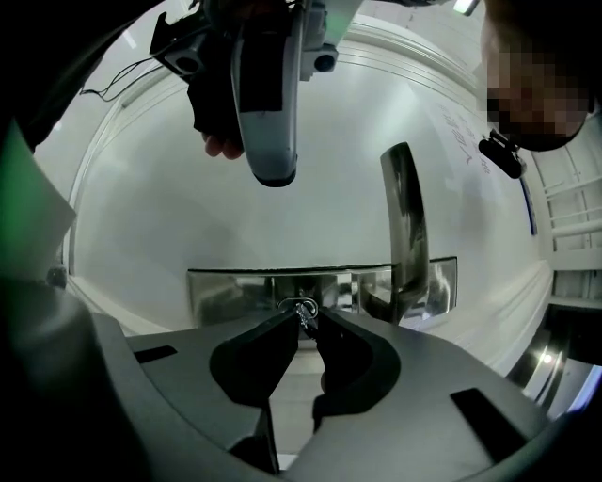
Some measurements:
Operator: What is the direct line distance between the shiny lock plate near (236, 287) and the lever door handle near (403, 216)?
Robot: 15.8 cm
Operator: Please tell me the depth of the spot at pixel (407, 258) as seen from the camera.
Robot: 7.3 cm
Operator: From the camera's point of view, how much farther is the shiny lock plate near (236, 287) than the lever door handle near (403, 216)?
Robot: 6.1 cm
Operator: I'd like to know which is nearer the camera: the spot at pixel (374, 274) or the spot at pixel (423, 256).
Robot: The spot at pixel (423, 256)
